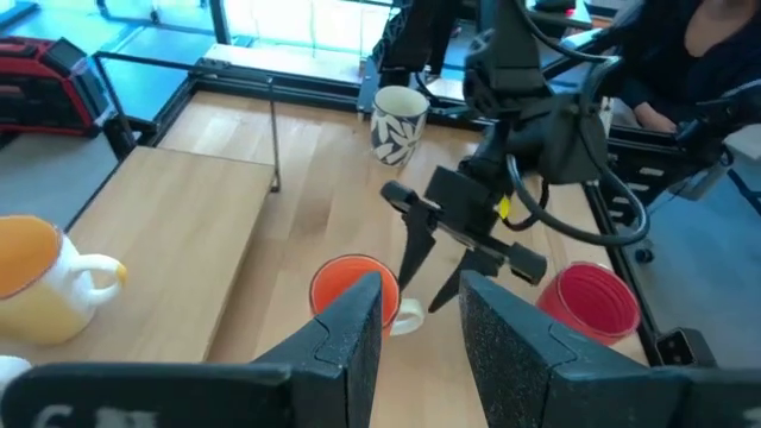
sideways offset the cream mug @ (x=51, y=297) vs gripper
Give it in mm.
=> Left: 276 millimeters.
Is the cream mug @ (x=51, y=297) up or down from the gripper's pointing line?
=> Down.
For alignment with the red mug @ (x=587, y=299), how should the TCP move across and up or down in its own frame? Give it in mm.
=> Right: 223 millimeters / down: 182 millimeters.
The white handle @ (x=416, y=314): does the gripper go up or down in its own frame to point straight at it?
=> Down.
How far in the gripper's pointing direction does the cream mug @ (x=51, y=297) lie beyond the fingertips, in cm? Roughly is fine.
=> 17 centimeters.
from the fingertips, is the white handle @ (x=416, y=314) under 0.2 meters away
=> No.
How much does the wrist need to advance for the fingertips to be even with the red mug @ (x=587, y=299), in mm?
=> 286 millimeters.
